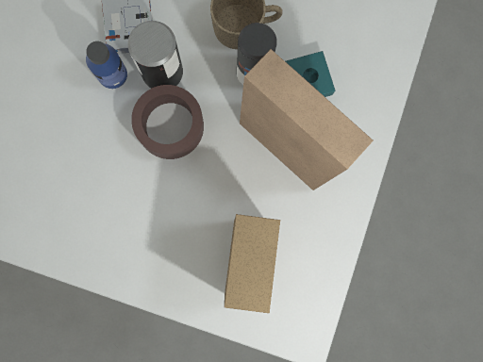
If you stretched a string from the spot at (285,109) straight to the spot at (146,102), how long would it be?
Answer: 26.8cm
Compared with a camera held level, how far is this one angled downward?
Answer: 83°
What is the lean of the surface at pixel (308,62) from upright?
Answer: 89°
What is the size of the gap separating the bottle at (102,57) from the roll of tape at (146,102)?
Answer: 5.0cm
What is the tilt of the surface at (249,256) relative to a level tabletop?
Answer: 0°
